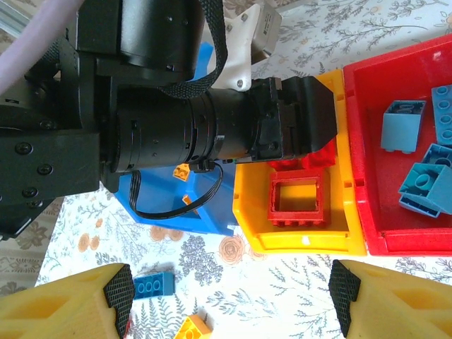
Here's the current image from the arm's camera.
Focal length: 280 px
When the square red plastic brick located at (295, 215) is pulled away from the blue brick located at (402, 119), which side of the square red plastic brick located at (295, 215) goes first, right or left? left
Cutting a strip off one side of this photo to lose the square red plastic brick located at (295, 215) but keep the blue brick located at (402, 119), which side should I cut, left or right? left
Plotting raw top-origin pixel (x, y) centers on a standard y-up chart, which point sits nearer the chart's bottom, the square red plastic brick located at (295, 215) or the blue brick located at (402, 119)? the blue brick
